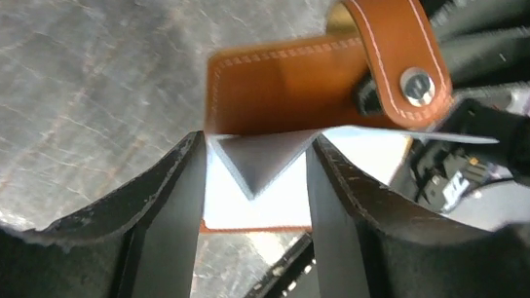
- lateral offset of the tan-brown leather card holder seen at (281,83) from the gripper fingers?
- 8 mm to the right.
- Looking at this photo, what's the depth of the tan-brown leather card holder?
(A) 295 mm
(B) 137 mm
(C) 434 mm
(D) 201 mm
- B
